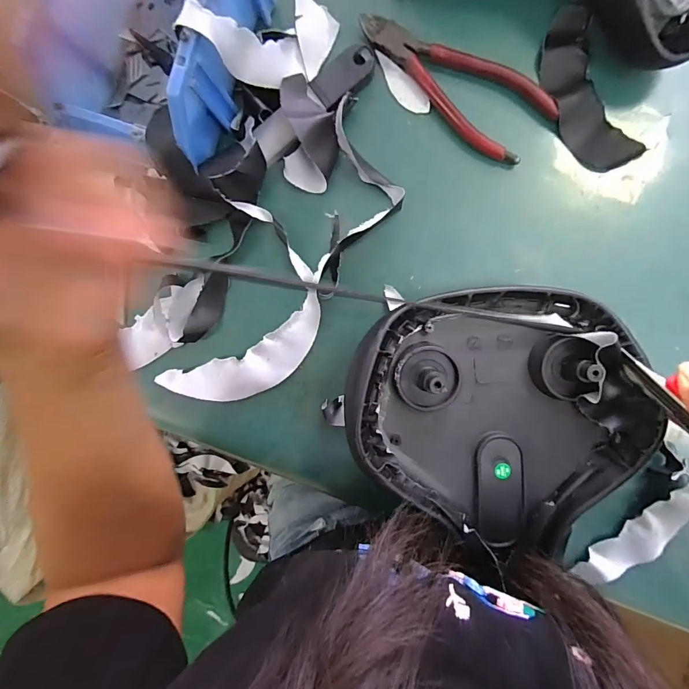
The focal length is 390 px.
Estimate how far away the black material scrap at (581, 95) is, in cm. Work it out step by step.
Opposite edges: (559, 8), (625, 164)
Actual span ≈ 11.9 cm
Apparent span = sqrt((625 - 559)^2 + (164 - 8)^2) = 169 px
Depth = focal length * actual span / apparent span = 390 * 11.9 / 169 = 27.5 cm
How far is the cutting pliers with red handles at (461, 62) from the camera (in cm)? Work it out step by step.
Opposite edges: (361, 28), (517, 159)
Actual span ≈ 14.8 cm
Apparent span = sqrt((517 - 361)^2 + (159 - 28)^2) = 204 px
Depth = focal length * actual span / apparent span = 390 * 14.8 / 204 = 28.3 cm
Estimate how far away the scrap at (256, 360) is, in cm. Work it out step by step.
Opposite edges: (157, 384), (317, 296)
Actual span ≈ 14.6 cm
Apparent span = sqrt((317 - 157)^2 + (384 - 296)^2) = 183 px
Depth = focal length * actual span / apparent span = 390 * 14.6 / 183 = 31.1 cm
